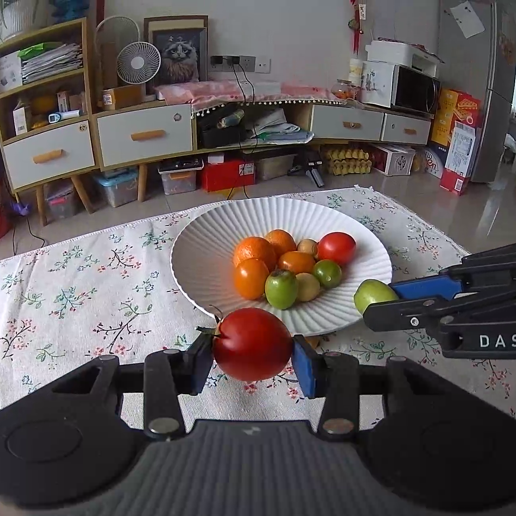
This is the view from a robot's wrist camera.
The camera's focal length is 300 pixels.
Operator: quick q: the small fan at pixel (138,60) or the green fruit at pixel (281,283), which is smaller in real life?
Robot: The green fruit
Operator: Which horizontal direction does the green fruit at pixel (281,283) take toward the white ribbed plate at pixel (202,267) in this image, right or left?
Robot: Left
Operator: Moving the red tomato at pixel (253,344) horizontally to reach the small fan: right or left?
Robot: Left
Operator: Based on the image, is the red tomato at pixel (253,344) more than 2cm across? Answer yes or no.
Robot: Yes
